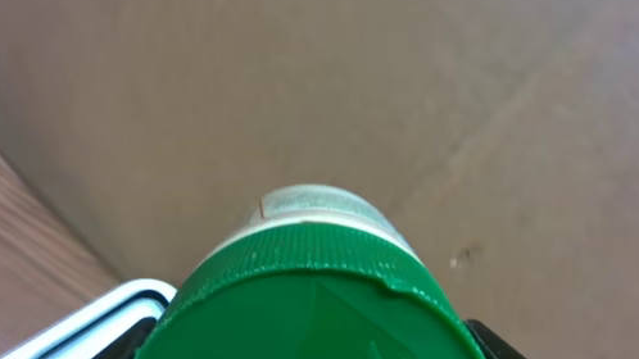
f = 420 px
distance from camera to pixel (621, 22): 16.5 centimeters
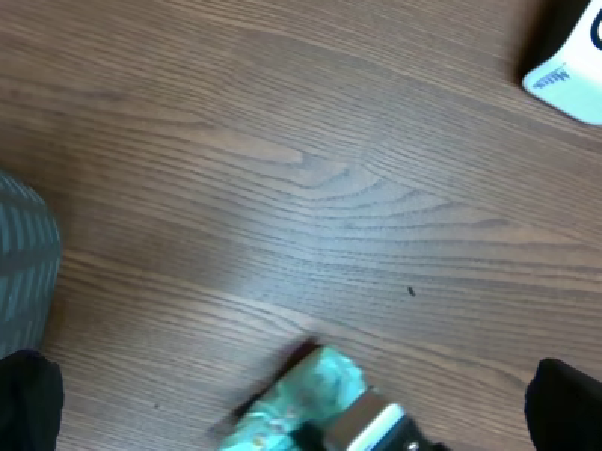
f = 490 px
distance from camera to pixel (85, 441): 36.7 centimeters
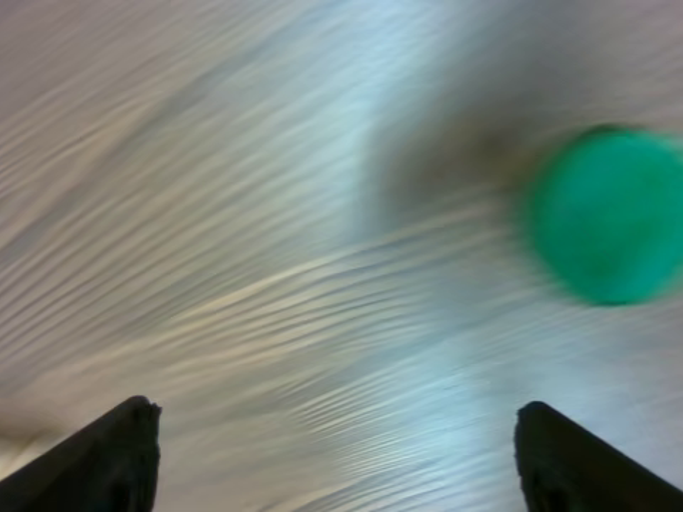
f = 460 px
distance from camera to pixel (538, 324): 26.6 centimeters
